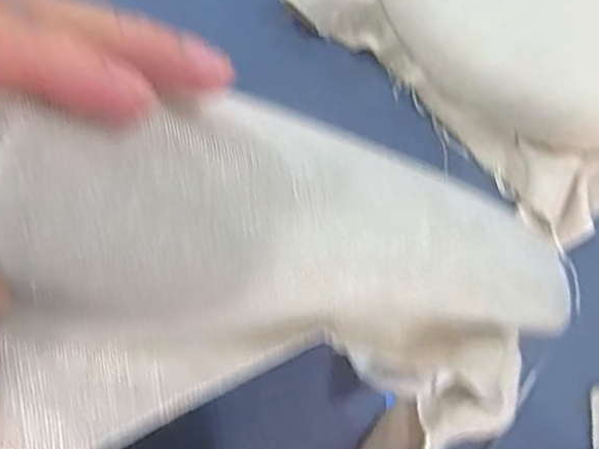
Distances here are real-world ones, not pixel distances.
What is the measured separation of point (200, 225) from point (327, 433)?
0.523 m

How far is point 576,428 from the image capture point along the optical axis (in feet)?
2.166

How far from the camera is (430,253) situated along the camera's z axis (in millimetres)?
227

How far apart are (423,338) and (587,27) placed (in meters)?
0.475

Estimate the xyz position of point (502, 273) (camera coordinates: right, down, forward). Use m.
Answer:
(0.081, 0.020, 0.270)

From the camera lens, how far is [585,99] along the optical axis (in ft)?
2.173

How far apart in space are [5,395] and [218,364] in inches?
2.88

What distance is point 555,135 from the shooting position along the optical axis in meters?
0.689

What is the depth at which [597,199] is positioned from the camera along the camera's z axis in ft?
2.318

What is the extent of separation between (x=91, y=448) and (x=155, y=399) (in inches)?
1.03

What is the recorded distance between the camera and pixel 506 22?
0.674 metres

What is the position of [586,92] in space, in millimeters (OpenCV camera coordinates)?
(278, -132, 660)

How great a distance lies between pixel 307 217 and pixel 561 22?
0.582m

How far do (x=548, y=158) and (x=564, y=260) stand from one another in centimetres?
11.0

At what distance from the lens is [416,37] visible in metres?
0.710

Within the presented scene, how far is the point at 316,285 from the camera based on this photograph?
188 mm

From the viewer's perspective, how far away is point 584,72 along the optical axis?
656mm

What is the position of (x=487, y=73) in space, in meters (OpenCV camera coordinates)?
(0.192, -0.159, 0.689)
